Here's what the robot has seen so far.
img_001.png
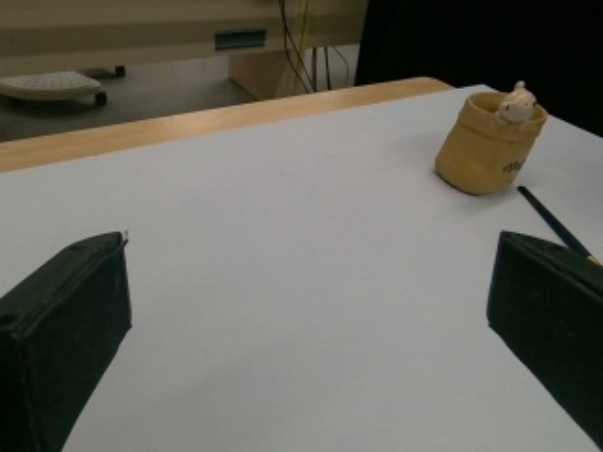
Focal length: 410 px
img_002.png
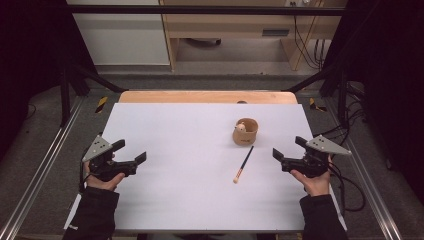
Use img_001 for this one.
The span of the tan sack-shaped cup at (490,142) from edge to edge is 7.1 cm.
